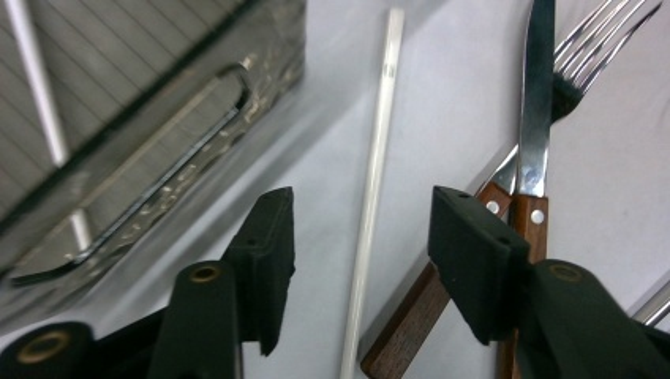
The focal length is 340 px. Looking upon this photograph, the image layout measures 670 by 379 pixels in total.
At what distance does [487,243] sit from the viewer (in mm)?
73

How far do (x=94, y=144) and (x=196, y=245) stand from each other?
8.1 centimetres

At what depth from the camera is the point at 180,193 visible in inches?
5.50

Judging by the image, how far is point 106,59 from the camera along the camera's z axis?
14.7 centimetres

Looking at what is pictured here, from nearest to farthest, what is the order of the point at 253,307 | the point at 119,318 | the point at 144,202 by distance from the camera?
1. the point at 253,307
2. the point at 144,202
3. the point at 119,318

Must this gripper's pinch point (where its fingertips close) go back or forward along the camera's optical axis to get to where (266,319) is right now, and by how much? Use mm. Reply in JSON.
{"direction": "back", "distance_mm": 41}

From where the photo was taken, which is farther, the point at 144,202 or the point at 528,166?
the point at 528,166

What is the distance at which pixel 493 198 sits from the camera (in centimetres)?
14.9

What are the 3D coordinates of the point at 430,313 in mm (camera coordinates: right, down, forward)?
(40, 52, 143)

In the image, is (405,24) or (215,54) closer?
(215,54)

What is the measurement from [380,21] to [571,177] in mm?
116

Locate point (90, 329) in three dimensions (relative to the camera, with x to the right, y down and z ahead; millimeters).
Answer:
(-40, 23, 56)

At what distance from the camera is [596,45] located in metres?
0.166

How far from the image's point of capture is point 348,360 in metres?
0.147

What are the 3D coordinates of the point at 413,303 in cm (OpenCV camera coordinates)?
(3.3, 4.7, 14.3)

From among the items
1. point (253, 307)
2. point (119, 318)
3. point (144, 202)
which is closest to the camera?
point (253, 307)

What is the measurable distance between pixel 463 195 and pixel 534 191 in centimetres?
7.6

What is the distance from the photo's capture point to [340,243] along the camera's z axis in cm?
15.1

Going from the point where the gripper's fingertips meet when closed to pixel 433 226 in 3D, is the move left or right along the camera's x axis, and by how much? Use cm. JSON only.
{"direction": "right", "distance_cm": 1.9}

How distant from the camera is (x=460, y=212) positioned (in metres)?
0.085

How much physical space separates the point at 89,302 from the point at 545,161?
20.6 cm

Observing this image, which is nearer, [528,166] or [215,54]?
[215,54]

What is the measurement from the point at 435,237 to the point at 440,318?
7.0cm

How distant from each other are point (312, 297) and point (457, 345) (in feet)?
0.223

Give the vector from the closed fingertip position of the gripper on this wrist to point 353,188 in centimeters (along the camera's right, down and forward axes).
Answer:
(-0.1, -0.8, 4.0)

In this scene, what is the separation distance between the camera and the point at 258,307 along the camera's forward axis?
7.1cm

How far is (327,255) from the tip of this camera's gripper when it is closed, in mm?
44
